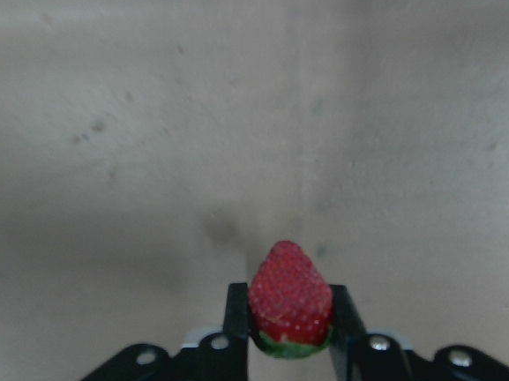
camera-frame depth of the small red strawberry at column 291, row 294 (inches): 5.3
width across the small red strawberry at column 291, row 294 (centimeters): 2.8
